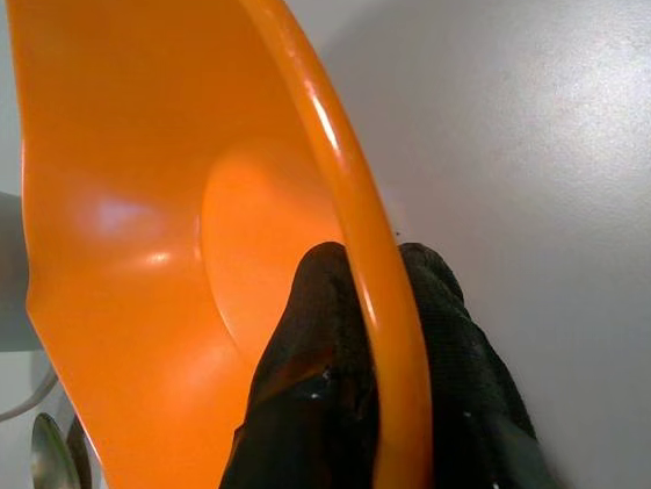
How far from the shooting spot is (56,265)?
186 mm

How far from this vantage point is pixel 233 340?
0.169 meters

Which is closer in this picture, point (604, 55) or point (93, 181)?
point (604, 55)

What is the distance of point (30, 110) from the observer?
157 millimetres

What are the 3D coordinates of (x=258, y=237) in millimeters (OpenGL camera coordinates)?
(-21, 2, -147)

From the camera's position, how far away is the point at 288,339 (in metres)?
0.065

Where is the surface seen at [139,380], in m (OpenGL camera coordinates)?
(-0.070, -0.051, -0.179)

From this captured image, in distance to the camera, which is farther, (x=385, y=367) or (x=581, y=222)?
(x=581, y=222)

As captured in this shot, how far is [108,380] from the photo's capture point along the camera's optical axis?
0.593 feet

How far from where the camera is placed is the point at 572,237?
100 millimetres

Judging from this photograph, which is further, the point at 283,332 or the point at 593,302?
the point at 593,302

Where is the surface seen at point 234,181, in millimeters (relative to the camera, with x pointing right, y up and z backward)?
(-28, 20, -146)

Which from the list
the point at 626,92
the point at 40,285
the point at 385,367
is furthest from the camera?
the point at 40,285

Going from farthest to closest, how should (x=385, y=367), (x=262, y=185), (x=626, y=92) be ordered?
1. (x=262, y=185)
2. (x=626, y=92)
3. (x=385, y=367)

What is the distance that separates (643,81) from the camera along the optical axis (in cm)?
9.3

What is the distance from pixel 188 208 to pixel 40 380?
0.181 metres

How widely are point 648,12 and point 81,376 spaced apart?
0.207 meters

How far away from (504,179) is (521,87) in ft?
0.072

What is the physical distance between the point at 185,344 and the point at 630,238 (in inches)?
5.68

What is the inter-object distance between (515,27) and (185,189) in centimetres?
11.3

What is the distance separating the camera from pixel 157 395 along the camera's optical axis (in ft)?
0.577

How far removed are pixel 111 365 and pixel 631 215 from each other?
0.177 m

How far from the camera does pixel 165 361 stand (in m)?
0.176
